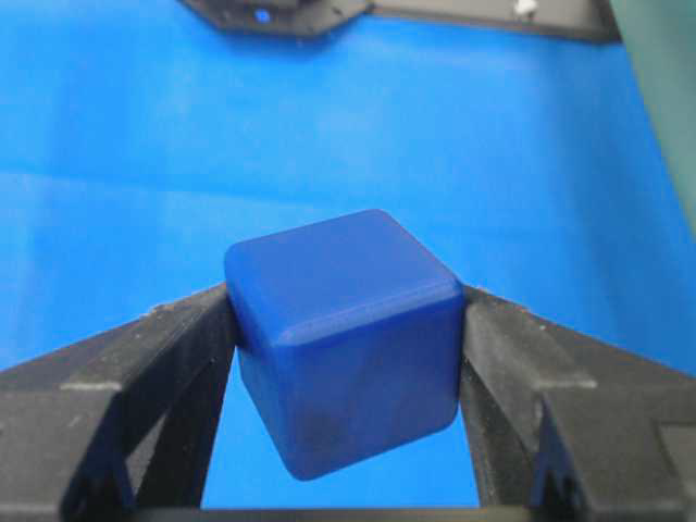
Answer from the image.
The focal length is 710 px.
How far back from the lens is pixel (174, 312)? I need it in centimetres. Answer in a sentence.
The distance between the lens and pixel (174, 312) is 12.7 centimetres.
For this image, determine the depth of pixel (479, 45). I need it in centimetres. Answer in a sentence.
In this image, the depth of pixel (479, 45) is roughly 67.2 centimetres.
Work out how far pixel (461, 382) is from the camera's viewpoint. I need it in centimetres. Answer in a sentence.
Relative to the camera, pixel (461, 382) sits at a depth of 14.7 centimetres.
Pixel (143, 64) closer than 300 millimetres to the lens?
nope
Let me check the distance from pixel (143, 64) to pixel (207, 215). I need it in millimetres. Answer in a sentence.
Pixel (143, 64) and pixel (207, 215) sit about 165 millimetres from each other.
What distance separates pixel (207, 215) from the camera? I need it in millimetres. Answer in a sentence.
Measured from the camera, pixel (207, 215) is 514 millimetres away.
